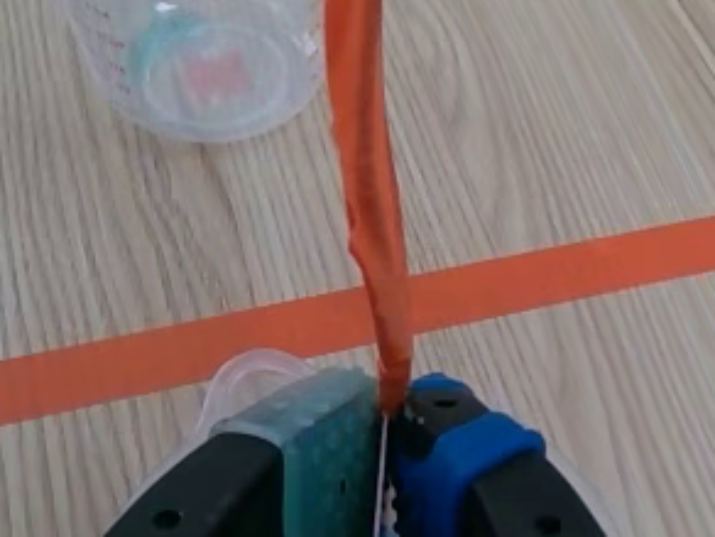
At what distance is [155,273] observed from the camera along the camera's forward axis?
301 millimetres

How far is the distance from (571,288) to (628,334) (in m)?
0.023

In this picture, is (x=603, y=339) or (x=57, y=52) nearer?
(x=603, y=339)

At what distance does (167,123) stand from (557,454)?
15.8cm

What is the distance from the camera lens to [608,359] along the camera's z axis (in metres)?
0.284

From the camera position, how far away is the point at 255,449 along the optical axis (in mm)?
99

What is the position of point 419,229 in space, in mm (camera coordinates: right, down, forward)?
(20, -12, 310)

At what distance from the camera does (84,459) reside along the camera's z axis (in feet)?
0.877

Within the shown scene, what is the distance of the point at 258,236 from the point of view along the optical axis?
308mm

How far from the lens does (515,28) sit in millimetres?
359

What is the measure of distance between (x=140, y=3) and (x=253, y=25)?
3.0cm

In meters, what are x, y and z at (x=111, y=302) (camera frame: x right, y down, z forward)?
(-0.072, 0.011, 0.295)

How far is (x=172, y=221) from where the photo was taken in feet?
1.021

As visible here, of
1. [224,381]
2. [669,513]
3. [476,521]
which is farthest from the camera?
[224,381]

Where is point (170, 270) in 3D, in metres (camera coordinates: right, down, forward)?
(-0.056, 0.002, 0.301)

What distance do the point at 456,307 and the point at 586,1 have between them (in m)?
0.146

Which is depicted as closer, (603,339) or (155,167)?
(603,339)

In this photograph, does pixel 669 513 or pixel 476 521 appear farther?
pixel 669 513

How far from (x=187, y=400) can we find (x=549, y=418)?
0.341 feet

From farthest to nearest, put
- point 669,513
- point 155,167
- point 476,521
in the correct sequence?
point 155,167 > point 669,513 > point 476,521

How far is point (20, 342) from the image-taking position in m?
0.288

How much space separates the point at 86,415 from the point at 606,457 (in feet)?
0.482

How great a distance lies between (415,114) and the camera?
33.6 cm
